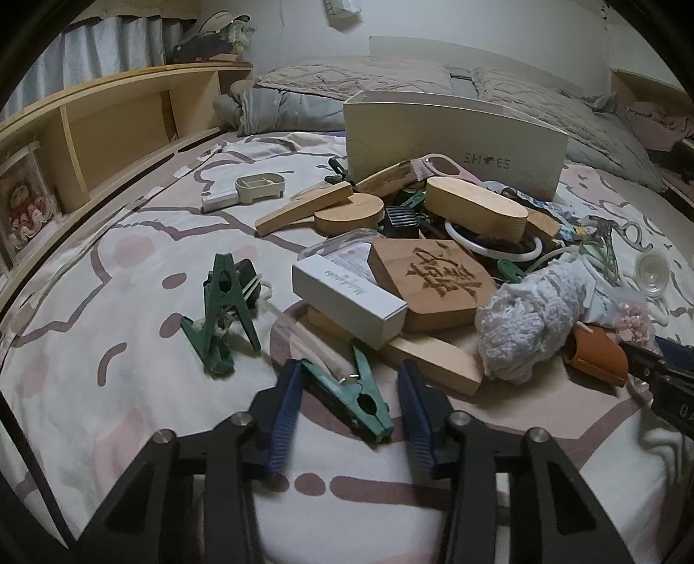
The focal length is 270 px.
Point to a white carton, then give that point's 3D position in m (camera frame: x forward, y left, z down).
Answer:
[348,300], at (0.125, -0.001, 0.009)

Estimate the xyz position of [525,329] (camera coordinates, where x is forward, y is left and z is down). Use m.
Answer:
(0.094, -0.074, 0.019)

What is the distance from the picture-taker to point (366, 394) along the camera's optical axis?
0.11 metres

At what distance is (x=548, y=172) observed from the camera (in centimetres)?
27.7

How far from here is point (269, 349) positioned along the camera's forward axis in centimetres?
13.6

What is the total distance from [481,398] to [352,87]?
930 mm

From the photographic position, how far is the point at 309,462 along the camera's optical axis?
0.291 feet

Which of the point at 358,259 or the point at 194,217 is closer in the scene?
the point at 358,259

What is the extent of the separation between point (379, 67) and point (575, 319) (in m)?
1.09

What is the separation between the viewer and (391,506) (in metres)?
0.07

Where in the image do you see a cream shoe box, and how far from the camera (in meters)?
(453,141), 0.283 meters

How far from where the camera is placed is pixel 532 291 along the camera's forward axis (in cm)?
10.2

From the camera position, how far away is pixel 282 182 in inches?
12.51

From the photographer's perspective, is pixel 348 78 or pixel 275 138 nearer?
pixel 275 138

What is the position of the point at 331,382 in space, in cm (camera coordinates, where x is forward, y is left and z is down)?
(11.2, 0.7, 4.3)

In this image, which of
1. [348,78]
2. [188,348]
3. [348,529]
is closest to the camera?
[348,529]

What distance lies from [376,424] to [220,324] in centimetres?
8.8

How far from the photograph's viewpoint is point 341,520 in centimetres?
6.7

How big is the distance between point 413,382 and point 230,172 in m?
0.43

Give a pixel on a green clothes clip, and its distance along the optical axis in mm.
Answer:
(350, 400), 104 mm
